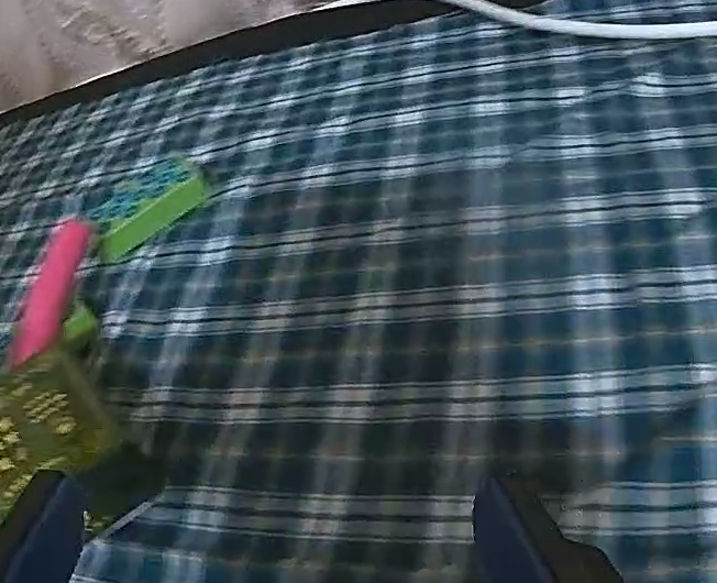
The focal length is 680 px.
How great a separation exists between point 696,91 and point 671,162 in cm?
5.4

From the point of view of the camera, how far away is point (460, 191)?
0.268m

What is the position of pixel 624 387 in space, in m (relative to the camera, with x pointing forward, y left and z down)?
(0.189, -0.079, 0.028)

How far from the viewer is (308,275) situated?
262 millimetres

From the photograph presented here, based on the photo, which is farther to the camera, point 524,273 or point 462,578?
point 524,273

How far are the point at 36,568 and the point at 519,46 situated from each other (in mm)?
327

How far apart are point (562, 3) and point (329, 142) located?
160 mm

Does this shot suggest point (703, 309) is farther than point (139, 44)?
No

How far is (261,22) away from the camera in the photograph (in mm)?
436

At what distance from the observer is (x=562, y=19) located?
338mm

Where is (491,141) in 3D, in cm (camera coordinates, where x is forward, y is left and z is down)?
(28.4, -5.8, -6.4)

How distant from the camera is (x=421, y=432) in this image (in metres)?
0.200

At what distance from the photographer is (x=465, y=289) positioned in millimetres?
233

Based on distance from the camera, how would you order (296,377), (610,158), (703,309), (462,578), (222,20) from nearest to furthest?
(462,578)
(703,309)
(296,377)
(610,158)
(222,20)

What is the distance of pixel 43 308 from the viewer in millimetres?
251

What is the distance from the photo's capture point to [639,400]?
0.184m

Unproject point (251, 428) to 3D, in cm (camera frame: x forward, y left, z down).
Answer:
(21.9, 3.5, 4.5)

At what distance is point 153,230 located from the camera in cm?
31.1

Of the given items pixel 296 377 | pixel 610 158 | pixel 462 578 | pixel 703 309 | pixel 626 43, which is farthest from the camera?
pixel 626 43

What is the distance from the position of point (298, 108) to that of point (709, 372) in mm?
249

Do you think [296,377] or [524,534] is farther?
[296,377]

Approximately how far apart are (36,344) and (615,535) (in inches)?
8.49

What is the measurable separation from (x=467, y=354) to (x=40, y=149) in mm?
361
